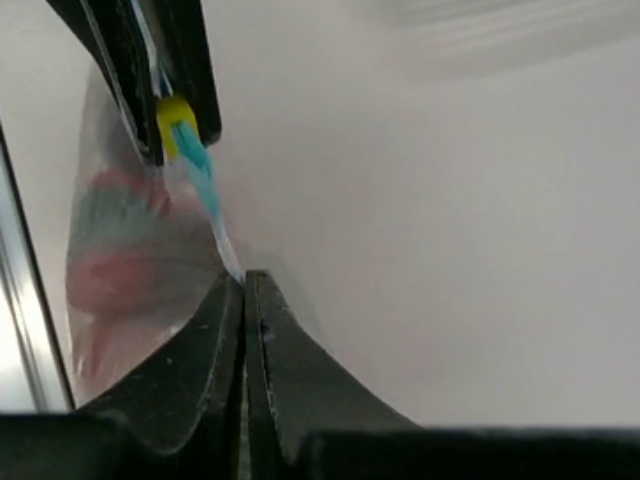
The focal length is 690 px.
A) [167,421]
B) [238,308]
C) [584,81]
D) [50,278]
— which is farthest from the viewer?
[584,81]

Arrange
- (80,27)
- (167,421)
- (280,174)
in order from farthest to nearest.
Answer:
(280,174)
(80,27)
(167,421)

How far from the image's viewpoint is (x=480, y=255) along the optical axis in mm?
502

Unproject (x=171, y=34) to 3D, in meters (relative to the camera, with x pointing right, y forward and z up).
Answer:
(-0.030, 0.135, 0.042)

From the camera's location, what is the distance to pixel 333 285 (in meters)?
0.473

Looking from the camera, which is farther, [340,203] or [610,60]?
[610,60]

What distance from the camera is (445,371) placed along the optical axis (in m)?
0.481

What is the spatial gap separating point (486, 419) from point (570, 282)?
0.388 ft

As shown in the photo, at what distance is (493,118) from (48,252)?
13.12 inches

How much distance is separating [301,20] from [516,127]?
0.180m

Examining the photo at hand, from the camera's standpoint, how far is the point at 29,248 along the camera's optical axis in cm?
43.1

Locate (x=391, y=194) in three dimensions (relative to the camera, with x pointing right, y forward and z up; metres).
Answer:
(0.050, 0.495, 0.033)

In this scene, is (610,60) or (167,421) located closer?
(167,421)

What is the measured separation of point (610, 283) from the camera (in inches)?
20.59

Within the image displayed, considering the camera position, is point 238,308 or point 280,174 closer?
point 238,308

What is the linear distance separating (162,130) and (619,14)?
53.4cm

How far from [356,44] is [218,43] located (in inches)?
4.04

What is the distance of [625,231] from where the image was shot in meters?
0.534

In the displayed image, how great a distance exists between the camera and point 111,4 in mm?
126

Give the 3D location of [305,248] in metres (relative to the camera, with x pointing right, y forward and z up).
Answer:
(-0.011, 0.473, -0.006)

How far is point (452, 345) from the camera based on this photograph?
48.6 cm

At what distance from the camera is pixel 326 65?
50.0 centimetres

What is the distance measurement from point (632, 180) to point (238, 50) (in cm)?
31.5
